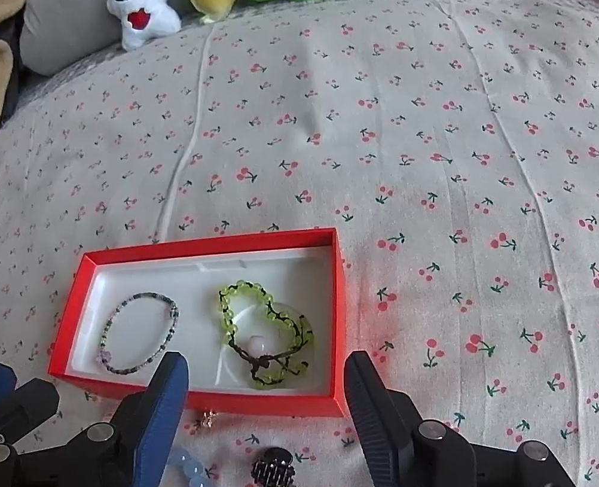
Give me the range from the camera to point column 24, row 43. Its depth is about 23.3 in.
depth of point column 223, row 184 Estimated at 11.9 in.
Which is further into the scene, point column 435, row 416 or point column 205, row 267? Point column 205, row 267 is further away.
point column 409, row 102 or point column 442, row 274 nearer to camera I'd say point column 442, row 274.
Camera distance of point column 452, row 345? It's 7.8 in away.
